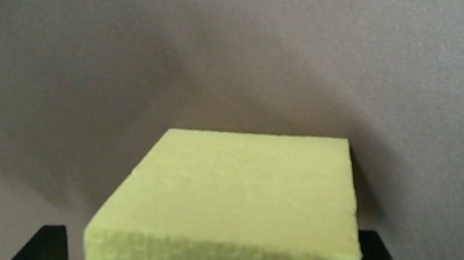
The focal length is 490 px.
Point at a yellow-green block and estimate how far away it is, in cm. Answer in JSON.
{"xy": [221, 253], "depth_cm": 9.7}
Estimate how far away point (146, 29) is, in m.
0.157
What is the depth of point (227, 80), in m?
0.156
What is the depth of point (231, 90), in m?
0.157
